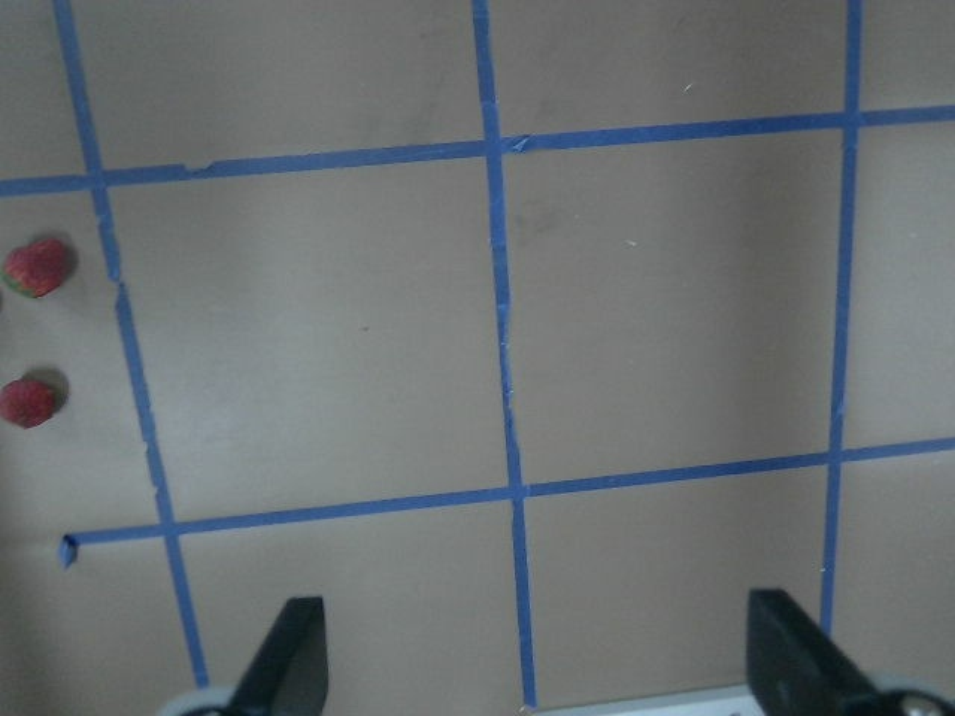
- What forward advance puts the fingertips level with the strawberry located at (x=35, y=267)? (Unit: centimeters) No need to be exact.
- 25 centimeters
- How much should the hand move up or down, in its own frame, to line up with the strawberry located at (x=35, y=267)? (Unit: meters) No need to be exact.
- 0.09 meters up
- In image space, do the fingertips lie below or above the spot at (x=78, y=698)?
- above
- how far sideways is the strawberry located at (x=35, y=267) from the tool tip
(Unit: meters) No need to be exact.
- 0.28 meters to the left
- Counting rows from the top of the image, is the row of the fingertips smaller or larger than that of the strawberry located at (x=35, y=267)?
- larger
